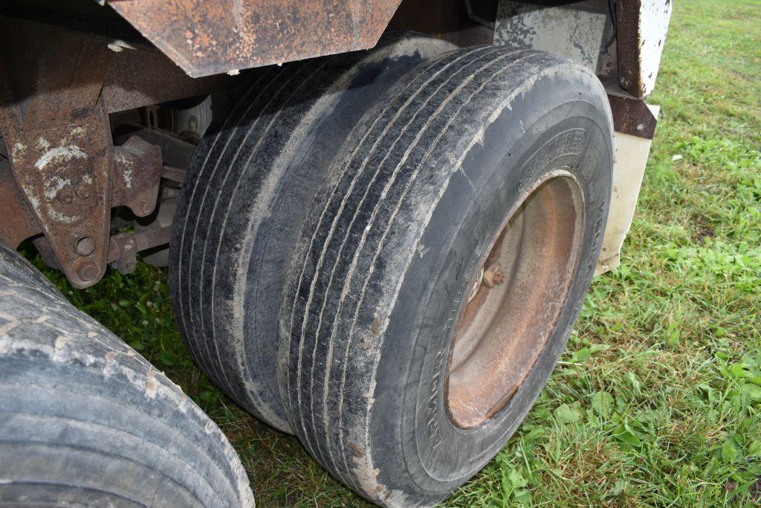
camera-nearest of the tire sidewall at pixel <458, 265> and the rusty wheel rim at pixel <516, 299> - the tire sidewall
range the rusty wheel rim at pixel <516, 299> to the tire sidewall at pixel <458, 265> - 2.2 feet
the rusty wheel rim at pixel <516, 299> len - 2.2 feet
